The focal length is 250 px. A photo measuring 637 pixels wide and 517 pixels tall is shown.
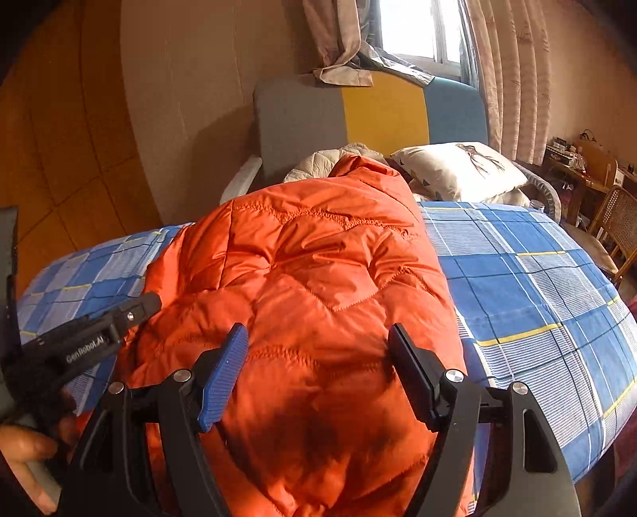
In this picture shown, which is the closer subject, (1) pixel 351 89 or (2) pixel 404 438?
(2) pixel 404 438

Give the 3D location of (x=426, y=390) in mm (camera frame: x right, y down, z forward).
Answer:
(35, 40, 67)

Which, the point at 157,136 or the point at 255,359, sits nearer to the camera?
the point at 255,359

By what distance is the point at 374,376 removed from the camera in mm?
97

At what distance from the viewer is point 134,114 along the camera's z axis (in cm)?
100.4

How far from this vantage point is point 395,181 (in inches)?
8.65

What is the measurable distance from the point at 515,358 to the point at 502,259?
18.5 cm

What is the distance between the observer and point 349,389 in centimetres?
9.5

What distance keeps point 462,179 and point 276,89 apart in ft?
2.637

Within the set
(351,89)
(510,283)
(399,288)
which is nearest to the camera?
(399,288)

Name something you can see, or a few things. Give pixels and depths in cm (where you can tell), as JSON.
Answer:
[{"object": "white pillow", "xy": [458, 171], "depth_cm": 63.0}, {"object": "wicker chair", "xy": [613, 223]}]

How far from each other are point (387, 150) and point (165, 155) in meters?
1.302

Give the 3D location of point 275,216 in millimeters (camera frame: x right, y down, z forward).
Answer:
(-32, -37, 176)

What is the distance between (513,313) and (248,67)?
1.437 metres

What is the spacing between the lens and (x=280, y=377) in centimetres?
10.3

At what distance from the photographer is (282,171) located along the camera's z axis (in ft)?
3.192

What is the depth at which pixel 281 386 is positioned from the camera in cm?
10.0

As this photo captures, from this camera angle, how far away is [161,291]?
0.530 feet
